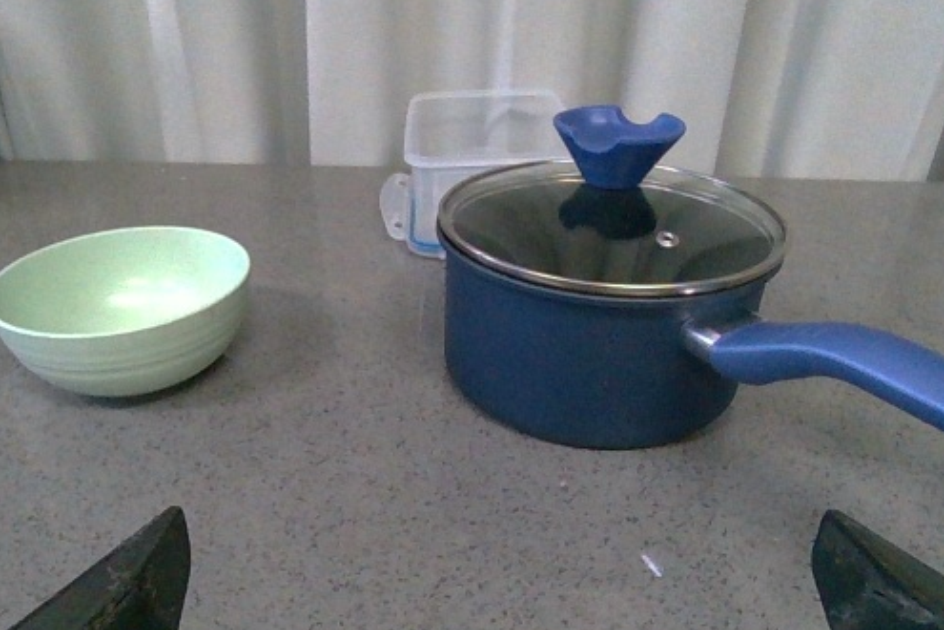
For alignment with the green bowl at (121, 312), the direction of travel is left.
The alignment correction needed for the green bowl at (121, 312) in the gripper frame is 7.5 inches to the left and 5.3 inches down.
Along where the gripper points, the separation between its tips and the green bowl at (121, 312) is 13.1 inches.
